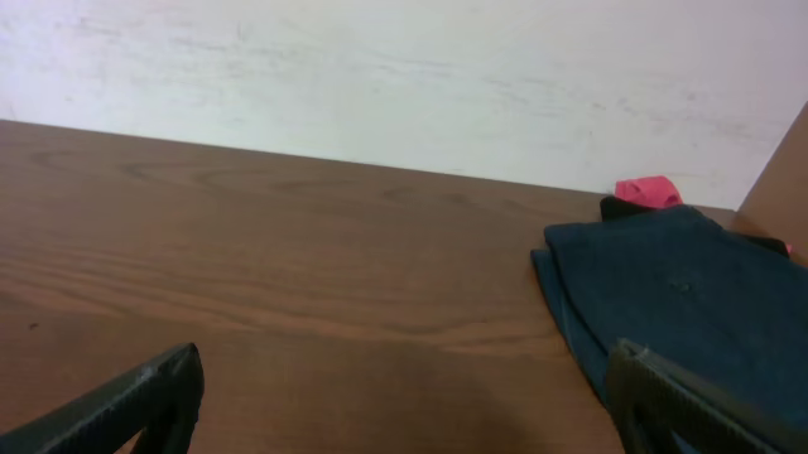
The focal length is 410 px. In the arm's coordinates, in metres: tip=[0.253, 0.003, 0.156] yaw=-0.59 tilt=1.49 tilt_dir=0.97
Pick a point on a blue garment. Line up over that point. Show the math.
Blue garment: pixel (658, 281)
Spot straight below the gripper: below the image
Error right in the image ≈ 0.244 m
Error up in the image ≈ 0.233 m
Image right, in the arm's axes = (cos(yaw), sin(yaw)) = (cos(-0.59), sin(-0.59)) = (0.831, -0.556)
Image up, in the arm's axes = (-sin(yaw), cos(yaw)) = (0.556, 0.831)
Move = error right × image right + error up × image up = 0.244 × (0.831, -0.556) + 0.233 × (0.556, 0.831) = (0.332, 0.058) m
New position = tip + move = (0.253, 0.003) + (0.332, 0.058) = (0.585, 0.061) m
Distance to move = √(0.332² + 0.058²) = 0.337 m
Already lined up (within 0.02 m)? 0.337 ≥ 0.02, so no
